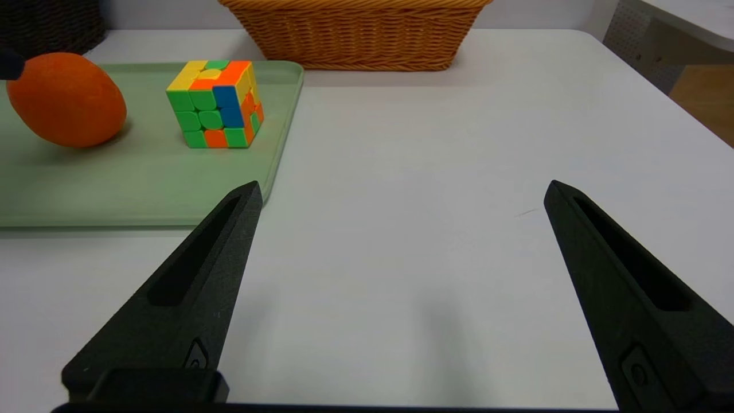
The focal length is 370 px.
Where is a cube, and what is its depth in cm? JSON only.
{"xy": [213, 93], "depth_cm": 28.9}
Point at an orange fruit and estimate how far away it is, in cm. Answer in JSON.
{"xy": [67, 102], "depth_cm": 28.8}
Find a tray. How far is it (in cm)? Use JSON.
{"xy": [139, 181], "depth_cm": 29.4}
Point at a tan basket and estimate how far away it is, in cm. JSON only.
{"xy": [342, 35], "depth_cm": 41.0}
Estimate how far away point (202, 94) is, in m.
0.288
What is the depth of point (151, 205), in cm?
27.3
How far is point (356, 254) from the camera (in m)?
0.241
